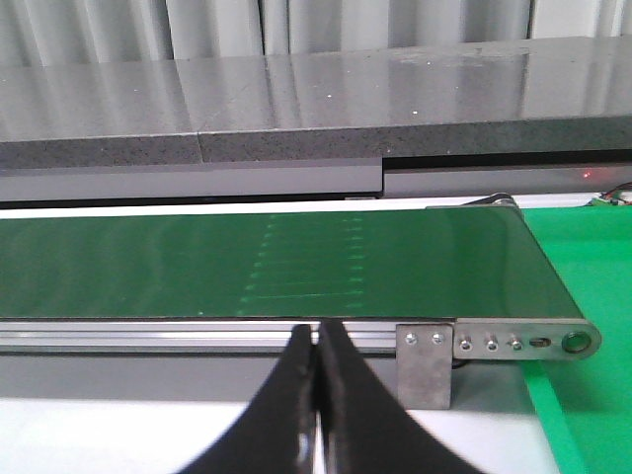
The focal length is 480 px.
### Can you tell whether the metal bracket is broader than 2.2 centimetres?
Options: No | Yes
Yes

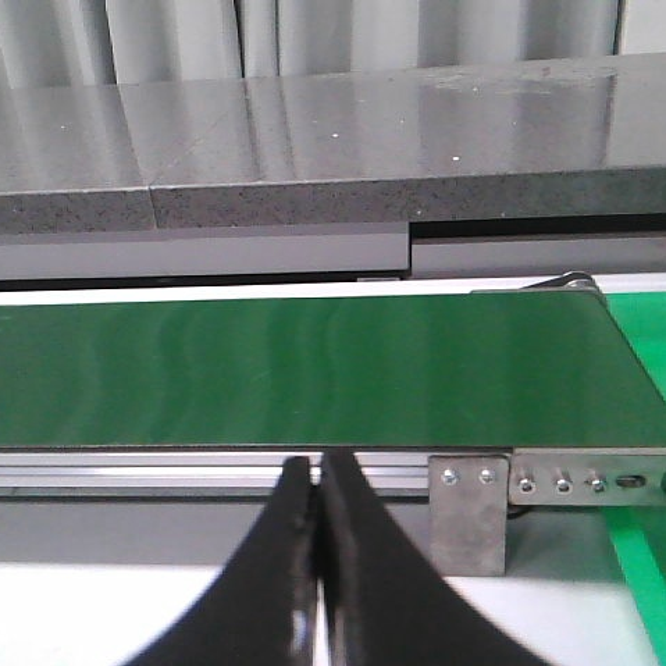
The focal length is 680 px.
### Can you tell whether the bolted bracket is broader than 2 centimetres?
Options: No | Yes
Yes

